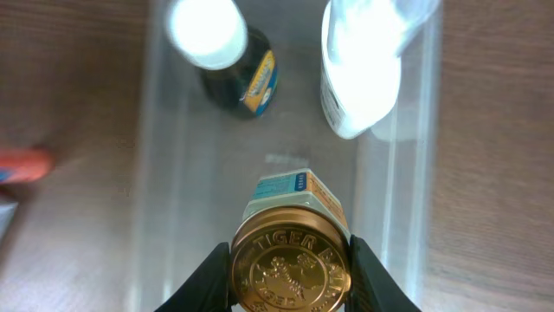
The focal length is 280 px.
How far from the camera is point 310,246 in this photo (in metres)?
0.078

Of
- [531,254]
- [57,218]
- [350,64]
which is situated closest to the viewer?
[350,64]

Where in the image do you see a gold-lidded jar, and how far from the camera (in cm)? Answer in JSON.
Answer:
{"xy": [290, 255], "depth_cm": 7.9}

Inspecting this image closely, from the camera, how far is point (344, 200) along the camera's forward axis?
0.224 metres

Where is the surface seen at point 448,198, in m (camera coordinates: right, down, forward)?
(0.135, 0.034, 0.217)

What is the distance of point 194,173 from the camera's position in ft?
0.773

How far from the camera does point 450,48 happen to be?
0.722ft

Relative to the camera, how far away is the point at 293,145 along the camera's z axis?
229mm

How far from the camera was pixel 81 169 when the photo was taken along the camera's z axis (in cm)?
24.5

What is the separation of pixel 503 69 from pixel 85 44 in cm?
35.0

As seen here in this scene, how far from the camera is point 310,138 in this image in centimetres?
22.8

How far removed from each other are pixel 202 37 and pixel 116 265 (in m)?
0.215

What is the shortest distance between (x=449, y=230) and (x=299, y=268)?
0.190m

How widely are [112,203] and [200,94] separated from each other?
0.120 metres

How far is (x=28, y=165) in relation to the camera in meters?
0.231

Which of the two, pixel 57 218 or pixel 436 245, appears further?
pixel 57 218

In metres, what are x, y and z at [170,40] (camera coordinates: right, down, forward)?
(-0.089, -0.099, 0.241)
